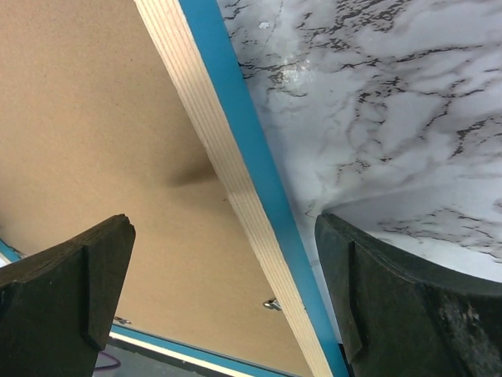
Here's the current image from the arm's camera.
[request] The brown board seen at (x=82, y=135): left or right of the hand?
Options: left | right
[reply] left
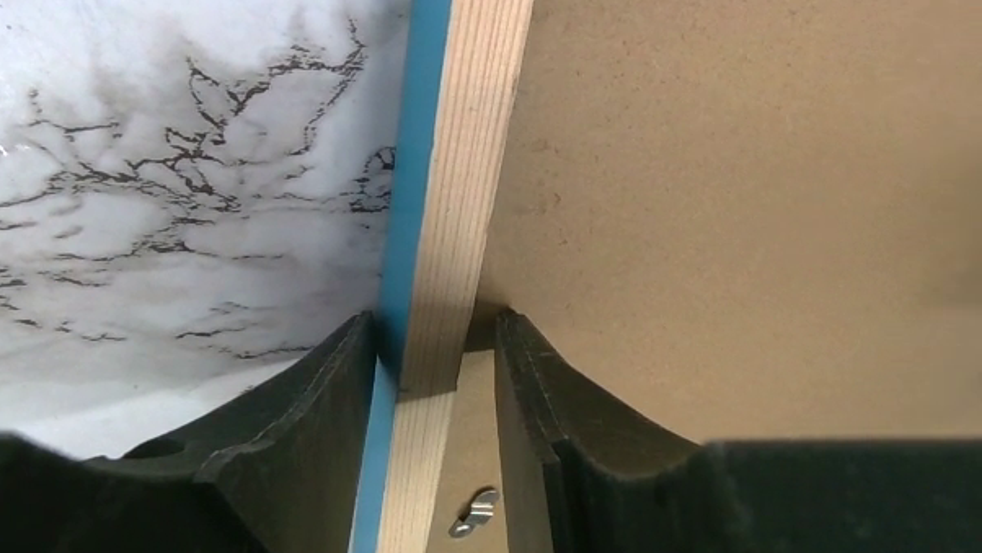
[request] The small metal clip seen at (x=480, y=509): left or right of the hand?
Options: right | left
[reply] right
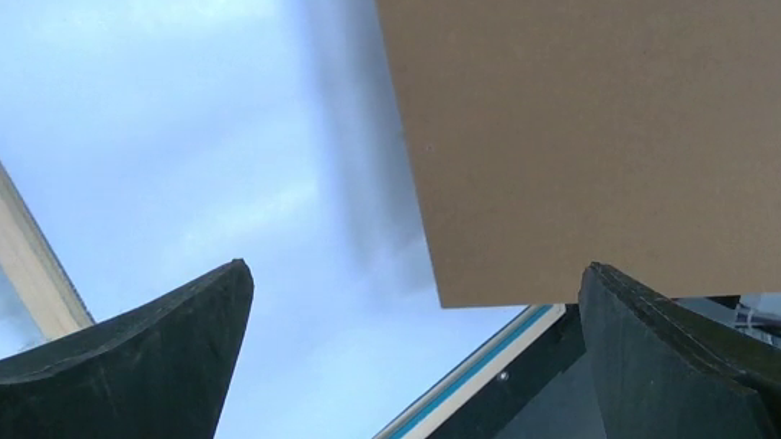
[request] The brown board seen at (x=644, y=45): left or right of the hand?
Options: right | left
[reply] right
